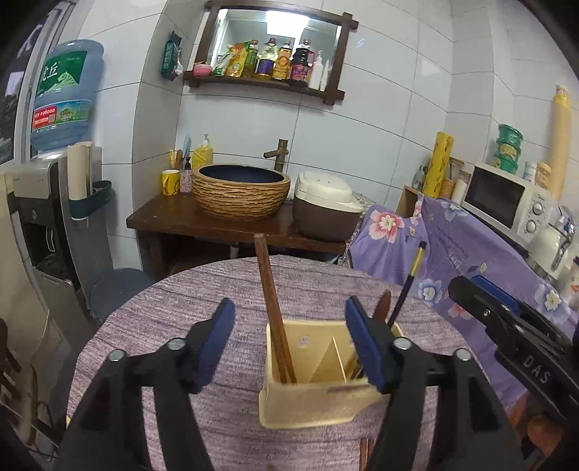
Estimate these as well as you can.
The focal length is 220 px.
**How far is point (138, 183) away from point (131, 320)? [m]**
0.595 meters.

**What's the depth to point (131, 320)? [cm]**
30.2 centimeters.

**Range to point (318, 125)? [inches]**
38.2 inches.

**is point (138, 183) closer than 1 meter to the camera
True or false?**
True.

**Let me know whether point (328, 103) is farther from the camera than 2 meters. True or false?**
False.

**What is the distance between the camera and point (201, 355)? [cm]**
7.2 centimeters.

